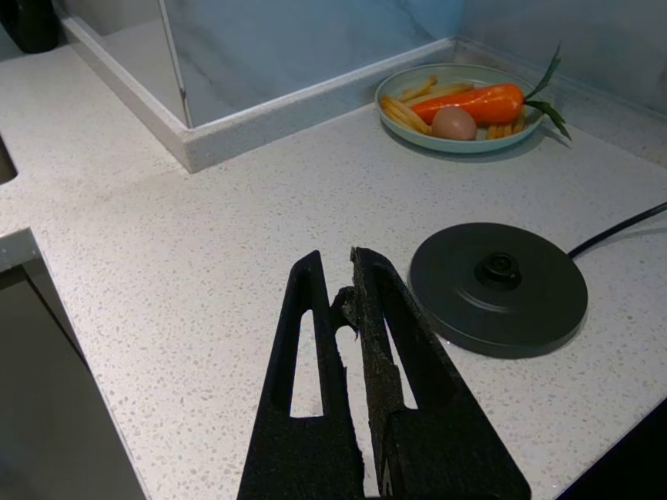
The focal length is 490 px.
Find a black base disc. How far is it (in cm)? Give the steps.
Location: (500, 288)
Opposite edges: (411, 262), (584, 317)
Size in pixels = √((584 - 411)² + (317 - 262)²) = 182 px
Physical size ≈ 13.3 cm
Depth = focal length × physical size / size in pixels = 490 × 13.3 / 182 = 35.8 cm
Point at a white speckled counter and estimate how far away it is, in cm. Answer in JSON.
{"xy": [183, 246], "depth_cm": 45.3}
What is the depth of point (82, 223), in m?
0.48
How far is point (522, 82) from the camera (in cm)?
56.4
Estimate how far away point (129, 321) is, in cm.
39.6
